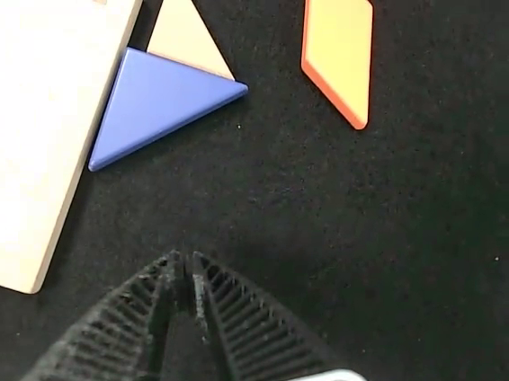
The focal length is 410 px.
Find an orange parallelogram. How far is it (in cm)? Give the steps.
Pixel: (340, 54)
Edges: (301, 62), (370, 65)
Size in the image = sqrt((370 - 301)^2 + (65 - 62)^2) = 69 px
Real size: about 2.8 cm
Distance from the camera = focal length * real size / size in the image = 410 * 2.8 / 69 = 16.6 cm
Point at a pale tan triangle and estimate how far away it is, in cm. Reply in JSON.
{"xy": [186, 40], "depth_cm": 15.4}
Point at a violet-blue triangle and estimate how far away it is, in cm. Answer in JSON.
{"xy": [158, 102], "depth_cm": 15.1}
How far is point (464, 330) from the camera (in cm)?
16.2
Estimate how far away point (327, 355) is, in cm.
8.8
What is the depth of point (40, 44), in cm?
15.8
